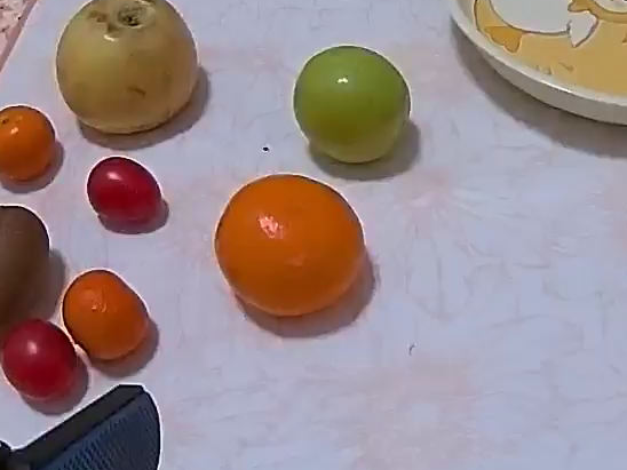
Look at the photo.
1. Given that the large yellow fruit seen at (128,48) won't move, must the green apple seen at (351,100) go left or right to reach it?
left
2. From this view, does the green apple appear narrower than 100 millimetres? (yes/no)
yes
3. In the camera image, is the plate seen at (625,7) up or down from the green apple?
up
4. Going by the photo, to move the plate seen at (625,7) to where the green apple is, would you go right or left?
left
